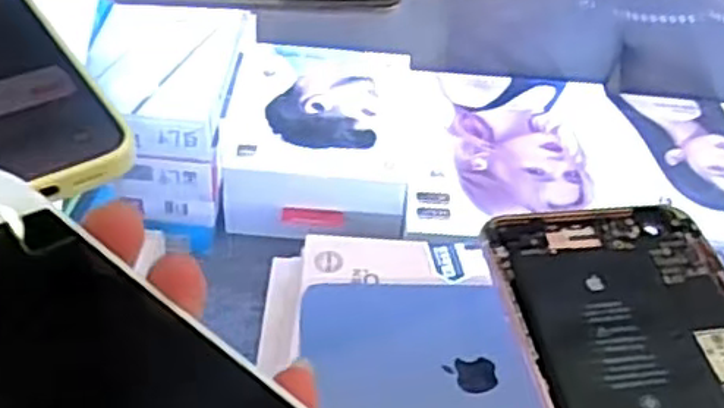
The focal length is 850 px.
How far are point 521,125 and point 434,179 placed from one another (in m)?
0.107

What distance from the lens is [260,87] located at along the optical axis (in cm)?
67.7

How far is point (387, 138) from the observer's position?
2.144ft

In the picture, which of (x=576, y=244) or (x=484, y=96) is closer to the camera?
(x=576, y=244)

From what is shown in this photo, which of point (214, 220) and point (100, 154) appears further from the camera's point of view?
point (214, 220)

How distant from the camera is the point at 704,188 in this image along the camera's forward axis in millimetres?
661

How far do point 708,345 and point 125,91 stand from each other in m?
0.431

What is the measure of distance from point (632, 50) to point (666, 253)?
0.529m

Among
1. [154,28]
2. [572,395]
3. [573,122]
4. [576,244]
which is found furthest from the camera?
[573,122]

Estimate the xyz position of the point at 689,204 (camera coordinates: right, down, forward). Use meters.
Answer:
(0.249, 0.000, 0.644)

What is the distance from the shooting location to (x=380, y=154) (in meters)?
0.641

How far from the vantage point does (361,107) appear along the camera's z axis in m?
0.674

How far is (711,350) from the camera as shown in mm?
255

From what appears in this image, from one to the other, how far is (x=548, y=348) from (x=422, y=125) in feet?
1.457

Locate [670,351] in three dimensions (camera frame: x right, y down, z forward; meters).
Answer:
(0.090, 0.043, 0.248)

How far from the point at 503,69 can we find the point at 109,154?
525 millimetres

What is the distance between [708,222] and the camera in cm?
63.4

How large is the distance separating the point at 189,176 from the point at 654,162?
364mm

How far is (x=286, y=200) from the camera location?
0.632 meters

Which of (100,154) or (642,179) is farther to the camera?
(642,179)

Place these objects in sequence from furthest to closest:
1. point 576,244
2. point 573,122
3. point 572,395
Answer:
point 573,122
point 576,244
point 572,395

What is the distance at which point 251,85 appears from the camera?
679 mm

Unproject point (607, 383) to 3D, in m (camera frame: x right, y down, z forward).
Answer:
(0.069, 0.050, 0.239)
